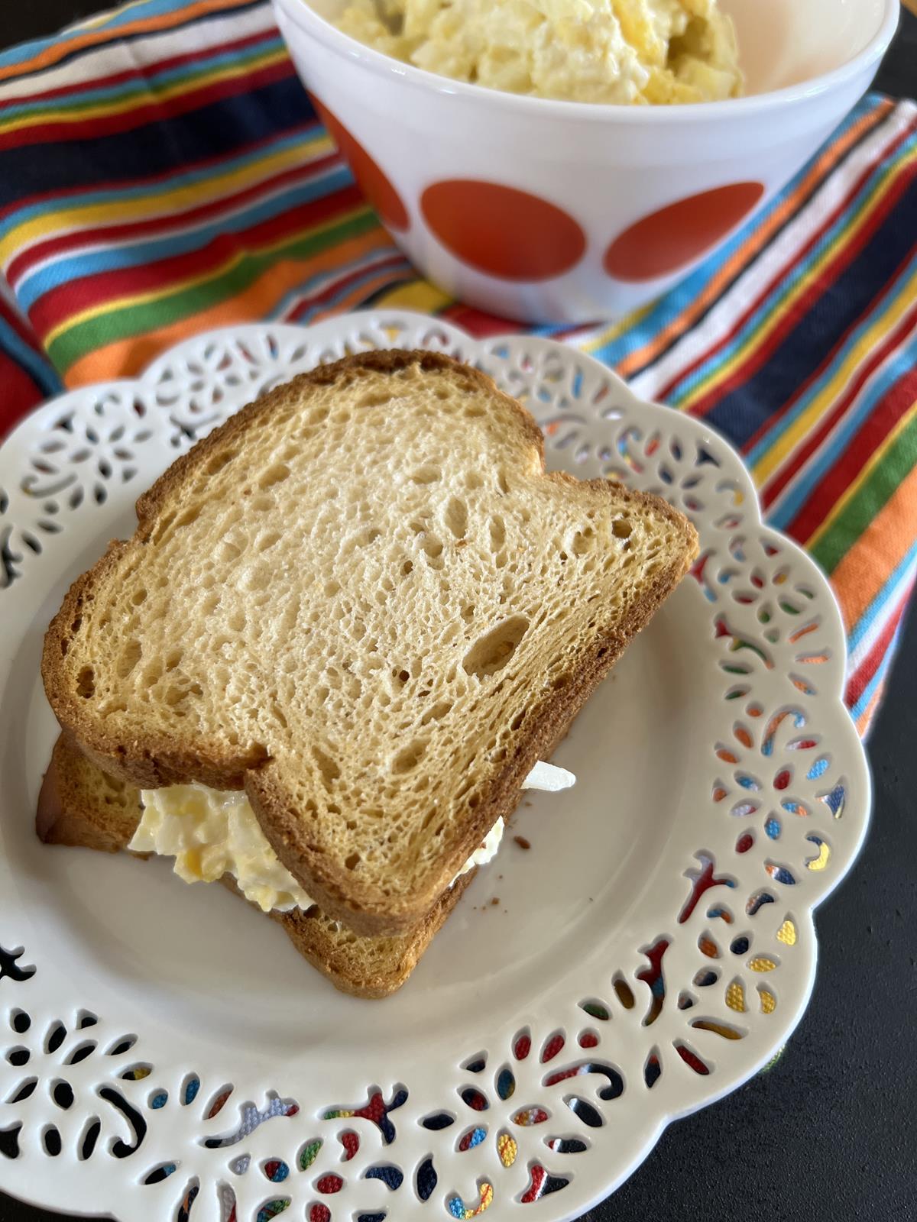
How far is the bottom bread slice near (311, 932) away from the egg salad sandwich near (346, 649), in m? 0.053 m
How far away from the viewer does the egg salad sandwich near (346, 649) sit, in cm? 26.9 cm
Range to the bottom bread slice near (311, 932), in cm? 25.5 cm
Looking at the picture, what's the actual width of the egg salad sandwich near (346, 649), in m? 0.108 m
